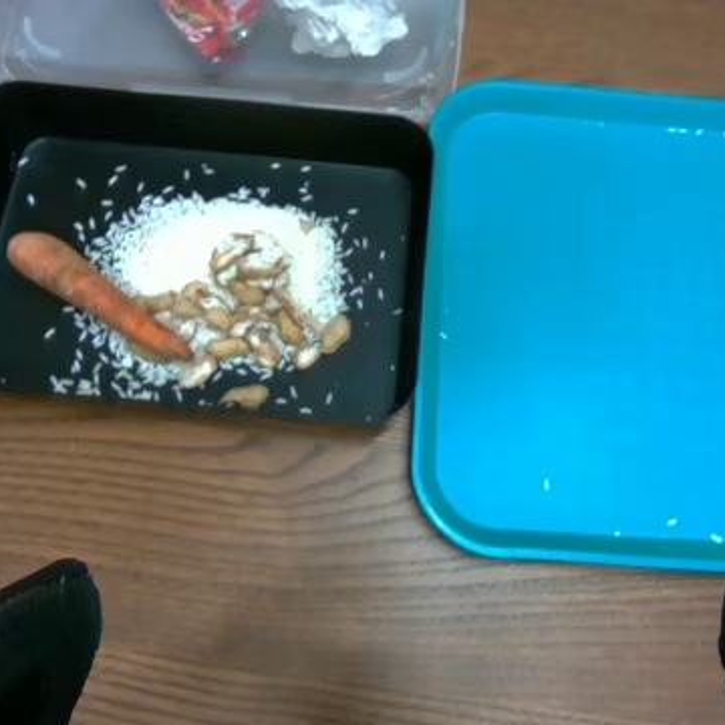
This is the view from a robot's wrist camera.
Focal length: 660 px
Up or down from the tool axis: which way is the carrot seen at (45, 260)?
Down.
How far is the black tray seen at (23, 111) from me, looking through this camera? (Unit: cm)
39.0 cm.
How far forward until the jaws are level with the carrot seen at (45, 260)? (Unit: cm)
27.7 cm.
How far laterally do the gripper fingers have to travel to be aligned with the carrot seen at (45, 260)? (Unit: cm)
Left: 20.3 cm.
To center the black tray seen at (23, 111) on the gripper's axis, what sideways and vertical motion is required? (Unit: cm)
Left: 23.5 cm, up: 3.7 cm.
